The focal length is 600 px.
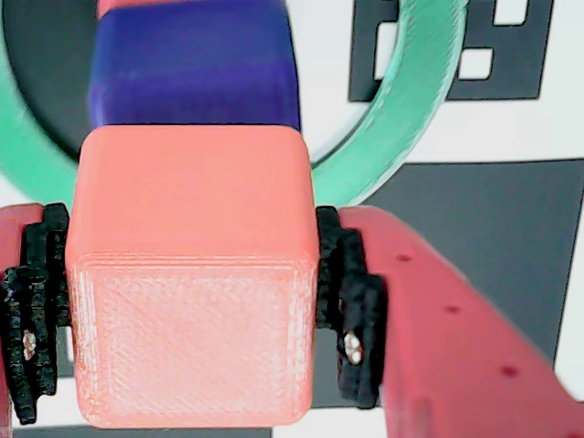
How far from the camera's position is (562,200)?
5.42 inches

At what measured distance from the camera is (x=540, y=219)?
139mm

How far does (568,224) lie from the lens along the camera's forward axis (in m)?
0.141

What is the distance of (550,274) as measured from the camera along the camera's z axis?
0.478 feet
